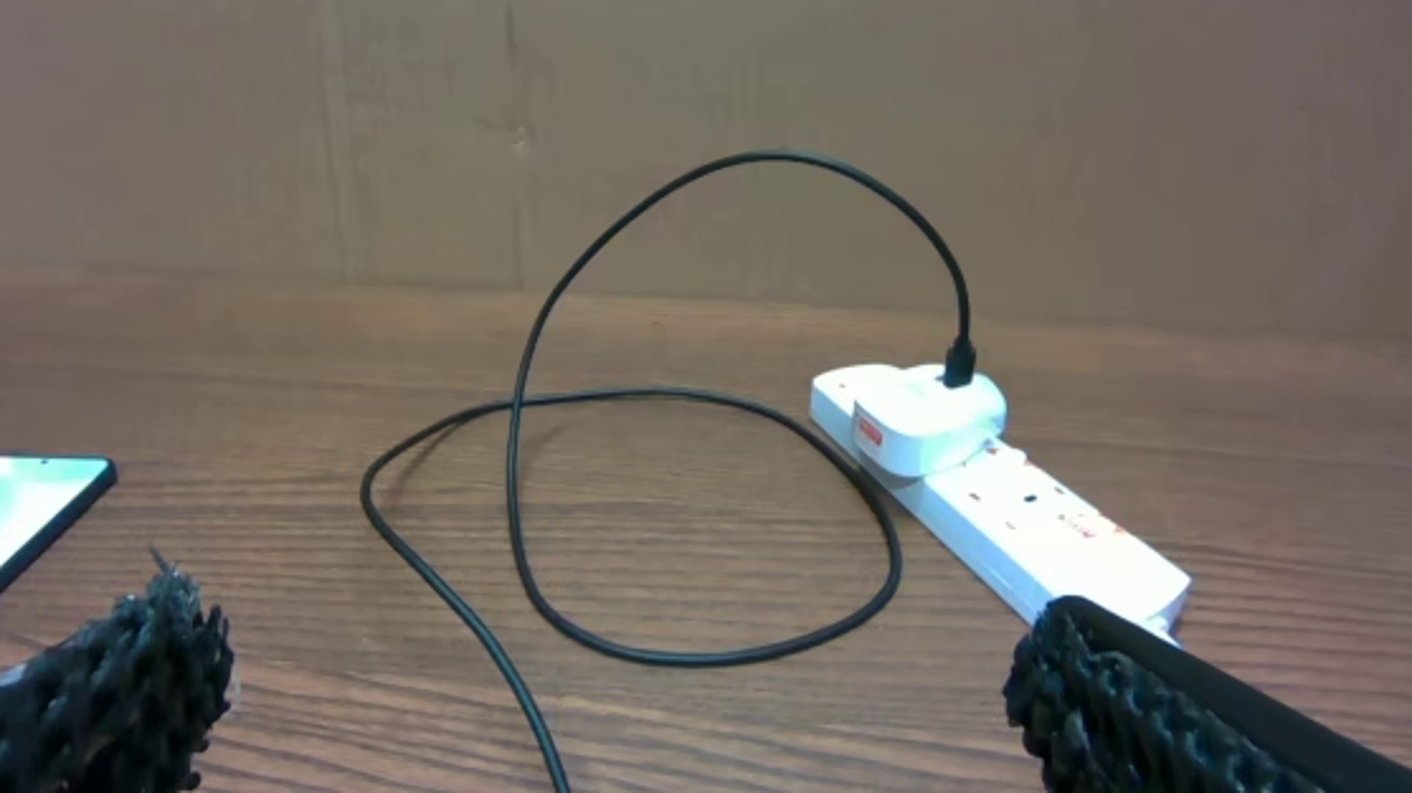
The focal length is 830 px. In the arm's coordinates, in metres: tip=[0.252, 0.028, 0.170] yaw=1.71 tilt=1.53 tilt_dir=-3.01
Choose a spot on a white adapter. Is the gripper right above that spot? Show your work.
White adapter: at (913, 426)
Going straight down, the gripper lands: below the image
Gap right in the image ~ 0.126 m
Gap up in the image ~ 0.249 m
Image right, in the arm's axes = (cos(yaw), sin(yaw)) = (cos(1.71), sin(1.71)) = (-0.139, 0.990)
Image up, in the arm's axes = (-sin(yaw), cos(yaw)) = (-0.990, -0.139)
Move = gap right * image right + gap up * image up = 0.126 * (-0.139, 0.990) + 0.249 * (-0.990, -0.139) = (-0.264, 0.090) m
Target = tip + move = (0.252, 0.028) + (-0.264, 0.090) = (-0.012, 0.118) m
Length of the move = sqrt((-0.264)**2 + 0.090**2) = 0.279 m
Lined up (within 0.02 m)? 0.279 >= 0.02, so no
